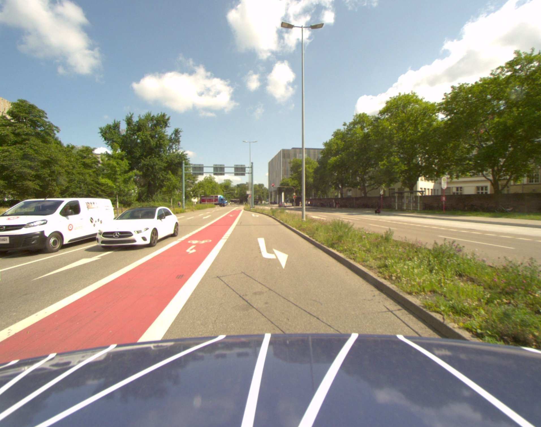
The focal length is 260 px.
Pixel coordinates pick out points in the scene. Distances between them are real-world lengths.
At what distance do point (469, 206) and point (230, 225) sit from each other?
32.4 metres

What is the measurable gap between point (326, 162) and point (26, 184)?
42396 millimetres

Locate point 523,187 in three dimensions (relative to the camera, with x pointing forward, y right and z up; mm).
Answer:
(49639, 48571, 5090)

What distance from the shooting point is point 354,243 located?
25.8 feet

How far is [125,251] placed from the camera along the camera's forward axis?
9.10 meters

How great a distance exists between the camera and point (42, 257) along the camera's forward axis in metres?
8.28

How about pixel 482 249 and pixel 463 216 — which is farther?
pixel 463 216

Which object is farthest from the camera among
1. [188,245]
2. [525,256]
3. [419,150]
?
[419,150]

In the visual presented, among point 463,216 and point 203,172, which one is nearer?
point 463,216

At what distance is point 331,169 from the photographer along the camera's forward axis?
4552 centimetres

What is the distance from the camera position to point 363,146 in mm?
44492

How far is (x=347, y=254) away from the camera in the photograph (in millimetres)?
6662

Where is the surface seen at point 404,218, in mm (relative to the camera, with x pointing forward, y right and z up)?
(23944, 12366, -423)

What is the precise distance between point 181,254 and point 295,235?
5119 millimetres

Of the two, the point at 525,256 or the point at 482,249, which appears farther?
the point at 482,249

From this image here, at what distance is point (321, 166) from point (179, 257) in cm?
5541

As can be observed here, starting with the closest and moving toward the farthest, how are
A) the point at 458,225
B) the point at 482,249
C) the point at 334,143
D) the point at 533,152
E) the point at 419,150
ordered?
the point at 482,249
the point at 458,225
the point at 533,152
the point at 419,150
the point at 334,143

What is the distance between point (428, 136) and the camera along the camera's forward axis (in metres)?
31.0

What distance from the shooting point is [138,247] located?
27.8ft

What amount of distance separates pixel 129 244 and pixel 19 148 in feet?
80.5

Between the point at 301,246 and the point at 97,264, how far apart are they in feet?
20.3

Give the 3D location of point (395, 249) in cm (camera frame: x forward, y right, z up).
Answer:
(681, 328, -93)

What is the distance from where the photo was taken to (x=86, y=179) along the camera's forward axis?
3805cm
